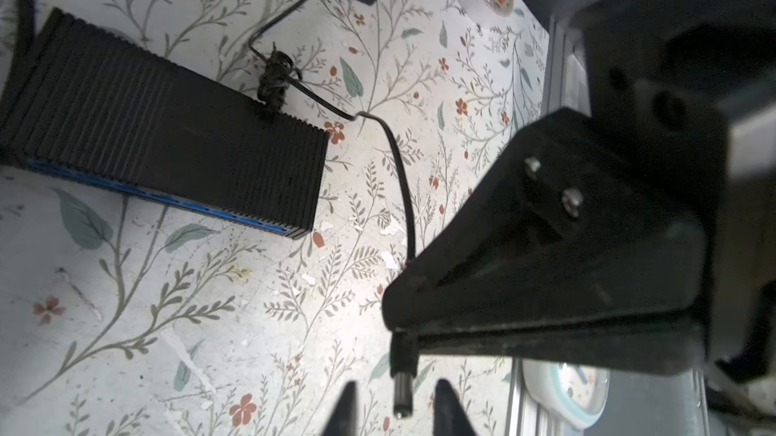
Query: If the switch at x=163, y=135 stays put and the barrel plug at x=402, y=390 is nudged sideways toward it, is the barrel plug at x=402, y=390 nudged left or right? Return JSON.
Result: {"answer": "left"}
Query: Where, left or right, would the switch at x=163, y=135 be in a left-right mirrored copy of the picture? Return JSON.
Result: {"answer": "right"}
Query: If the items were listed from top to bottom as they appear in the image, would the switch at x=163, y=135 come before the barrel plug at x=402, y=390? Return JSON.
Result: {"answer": "yes"}
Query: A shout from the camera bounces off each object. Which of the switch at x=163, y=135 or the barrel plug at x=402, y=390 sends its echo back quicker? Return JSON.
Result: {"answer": "the barrel plug"}
